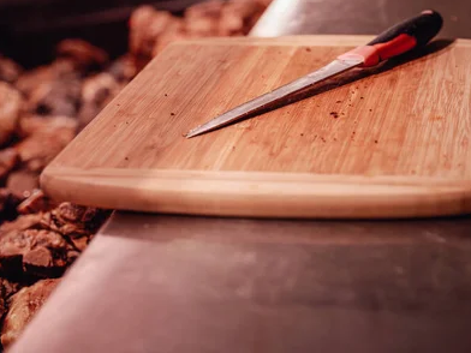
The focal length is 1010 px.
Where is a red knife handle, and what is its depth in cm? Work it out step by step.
Location: (398, 39)
Opposite edges: (341, 59), (442, 18)
Size in pixels = √((442 - 341)² + (59 - 18)²) = 109 px
True size ≈ 10.3 cm
Distance from the camera = focal length × true size / size in pixels = 1010 × 10.3 / 109 = 95.4 cm
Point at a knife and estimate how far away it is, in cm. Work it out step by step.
Location: (337, 66)
Opposite edges: (185, 136), (442, 18)
Size in pixels = √((442 - 185)² + (136 - 18)²) = 283 px
True size ≈ 26.5 cm
Distance from the camera = focal length × true size / size in pixels = 1010 × 26.5 / 283 = 94.6 cm
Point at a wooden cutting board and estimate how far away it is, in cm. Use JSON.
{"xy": [300, 141], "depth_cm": 84.1}
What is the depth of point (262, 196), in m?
0.79
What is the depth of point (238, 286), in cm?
74.4
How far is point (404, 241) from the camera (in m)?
0.77
